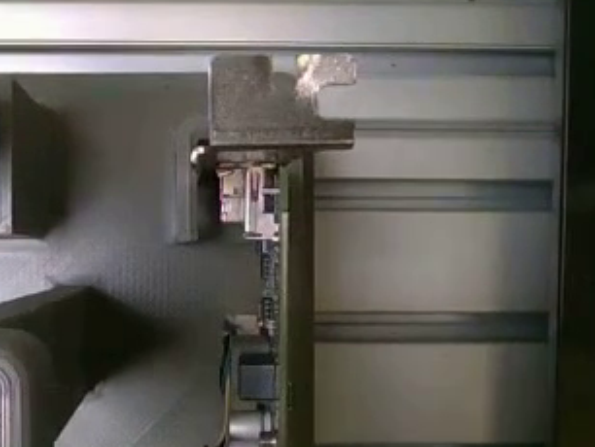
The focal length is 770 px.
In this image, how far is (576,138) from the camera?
0.718 feet

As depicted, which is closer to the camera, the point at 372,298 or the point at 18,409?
the point at 18,409

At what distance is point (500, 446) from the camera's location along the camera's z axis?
0.758ft

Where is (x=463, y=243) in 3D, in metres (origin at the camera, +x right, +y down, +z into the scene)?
(0.048, 0.006, 0.233)

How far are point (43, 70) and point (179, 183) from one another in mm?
69

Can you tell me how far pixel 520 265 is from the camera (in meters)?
0.234

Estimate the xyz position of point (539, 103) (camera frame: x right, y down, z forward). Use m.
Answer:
(0.070, -0.035, 0.237)

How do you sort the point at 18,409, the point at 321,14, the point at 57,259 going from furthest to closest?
the point at 321,14 → the point at 57,259 → the point at 18,409

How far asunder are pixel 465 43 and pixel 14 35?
13.2 cm

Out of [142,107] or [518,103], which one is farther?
[518,103]

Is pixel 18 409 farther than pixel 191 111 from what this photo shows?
No

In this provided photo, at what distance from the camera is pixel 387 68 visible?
232mm

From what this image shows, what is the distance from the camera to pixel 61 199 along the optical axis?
0.688 ft

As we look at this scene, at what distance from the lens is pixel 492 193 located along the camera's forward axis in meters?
0.234

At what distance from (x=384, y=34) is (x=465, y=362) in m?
0.099

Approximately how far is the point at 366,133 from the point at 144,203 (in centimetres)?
6.8

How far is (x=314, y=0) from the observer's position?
0.752 feet

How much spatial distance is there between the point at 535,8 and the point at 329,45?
0.201 ft

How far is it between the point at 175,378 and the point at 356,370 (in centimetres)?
5.3

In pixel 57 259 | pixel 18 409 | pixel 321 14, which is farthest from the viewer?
pixel 321 14

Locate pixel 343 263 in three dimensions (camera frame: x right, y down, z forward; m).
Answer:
(0.013, 0.012, 0.227)

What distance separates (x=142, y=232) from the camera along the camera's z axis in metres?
0.213

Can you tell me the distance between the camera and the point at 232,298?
21.6 cm
